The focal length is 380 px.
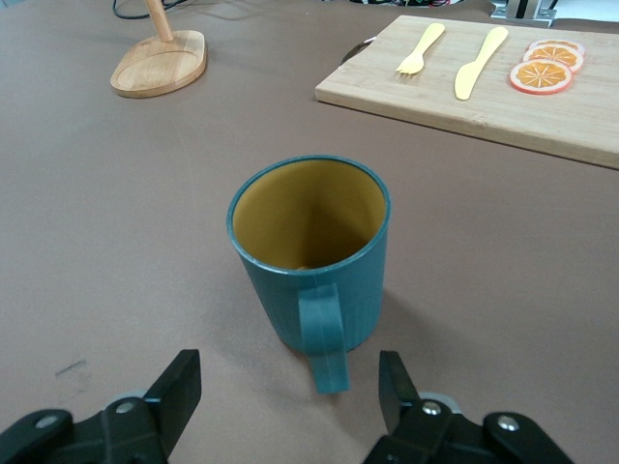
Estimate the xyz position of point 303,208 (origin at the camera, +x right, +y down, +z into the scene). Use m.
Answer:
(-0.006, -0.017, 0.232)

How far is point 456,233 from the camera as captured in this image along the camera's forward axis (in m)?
0.289

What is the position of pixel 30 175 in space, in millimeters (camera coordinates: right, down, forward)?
(-315, -68, 415)

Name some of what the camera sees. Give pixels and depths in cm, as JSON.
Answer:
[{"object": "cup", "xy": [309, 261], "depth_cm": 27.4}]

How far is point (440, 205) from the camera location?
0.311m

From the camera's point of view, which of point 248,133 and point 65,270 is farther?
point 248,133

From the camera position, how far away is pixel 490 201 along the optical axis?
1.005ft

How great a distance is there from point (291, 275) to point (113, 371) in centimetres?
16.5

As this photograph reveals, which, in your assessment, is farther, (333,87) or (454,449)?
(333,87)

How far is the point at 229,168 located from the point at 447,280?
23.6 centimetres

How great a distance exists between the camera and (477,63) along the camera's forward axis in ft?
1.386

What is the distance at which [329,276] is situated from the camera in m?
0.162

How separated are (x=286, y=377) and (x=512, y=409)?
5.01 inches

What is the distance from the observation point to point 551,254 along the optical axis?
0.265m

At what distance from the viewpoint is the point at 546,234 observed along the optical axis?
27.8 cm

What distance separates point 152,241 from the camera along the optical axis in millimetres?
322

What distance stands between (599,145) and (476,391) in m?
0.246
